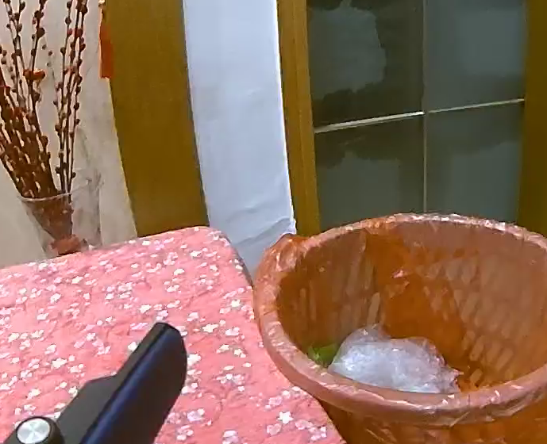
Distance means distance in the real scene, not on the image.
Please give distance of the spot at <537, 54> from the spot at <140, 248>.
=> 149.8 centimeters
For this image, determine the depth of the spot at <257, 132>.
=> 104.8 centimeters
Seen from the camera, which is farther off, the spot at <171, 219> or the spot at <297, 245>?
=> the spot at <171, 219>
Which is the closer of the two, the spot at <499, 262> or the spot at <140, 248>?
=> the spot at <499, 262>
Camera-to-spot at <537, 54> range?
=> 142.8 centimeters
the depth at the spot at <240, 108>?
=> 102.0 centimeters
